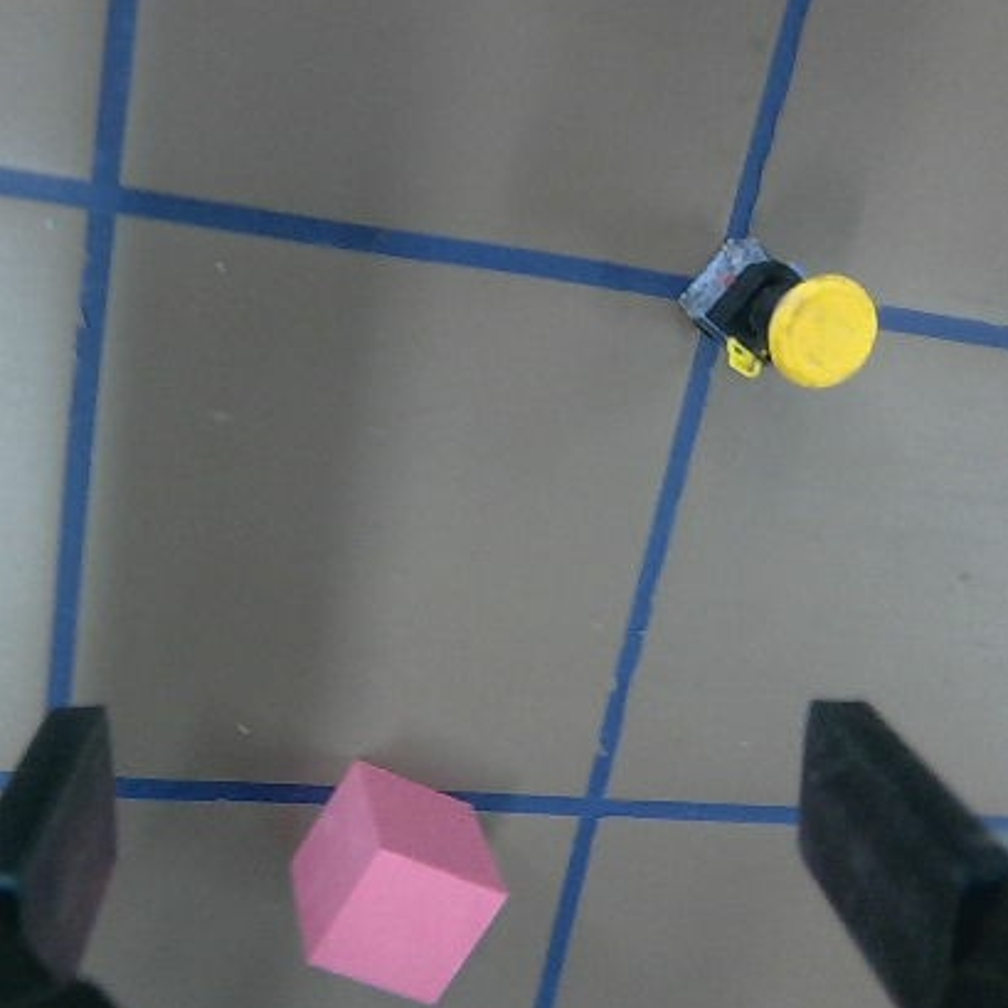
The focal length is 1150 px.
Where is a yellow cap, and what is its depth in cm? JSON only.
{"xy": [826, 316], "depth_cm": 38.3}
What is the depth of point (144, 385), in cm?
42.9
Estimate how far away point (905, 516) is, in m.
0.504
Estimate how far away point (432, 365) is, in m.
0.445
